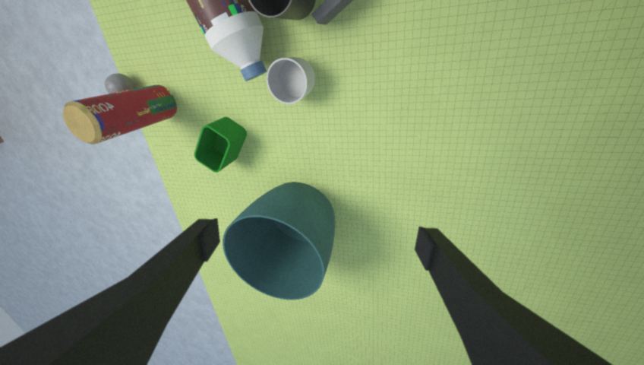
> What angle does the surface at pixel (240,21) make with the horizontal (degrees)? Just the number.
48
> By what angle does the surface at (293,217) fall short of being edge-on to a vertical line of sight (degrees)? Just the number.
1
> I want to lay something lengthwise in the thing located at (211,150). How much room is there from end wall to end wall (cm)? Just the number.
6
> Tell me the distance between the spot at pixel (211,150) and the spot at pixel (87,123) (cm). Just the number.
16
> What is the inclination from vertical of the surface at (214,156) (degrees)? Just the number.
0
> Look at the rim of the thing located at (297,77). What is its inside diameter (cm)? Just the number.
5
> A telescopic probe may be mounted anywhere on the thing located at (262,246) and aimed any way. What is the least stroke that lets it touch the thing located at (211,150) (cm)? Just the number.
7
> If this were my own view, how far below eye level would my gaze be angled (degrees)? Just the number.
57
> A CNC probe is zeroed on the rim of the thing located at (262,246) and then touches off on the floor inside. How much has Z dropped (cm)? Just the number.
11
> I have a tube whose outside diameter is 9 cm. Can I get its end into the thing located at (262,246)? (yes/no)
yes
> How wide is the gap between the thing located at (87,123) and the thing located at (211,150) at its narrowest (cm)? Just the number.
7
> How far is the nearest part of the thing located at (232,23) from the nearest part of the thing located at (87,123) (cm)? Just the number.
13
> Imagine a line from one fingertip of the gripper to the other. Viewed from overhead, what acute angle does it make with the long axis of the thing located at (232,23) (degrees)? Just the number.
63
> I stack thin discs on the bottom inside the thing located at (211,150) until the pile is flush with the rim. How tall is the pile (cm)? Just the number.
5
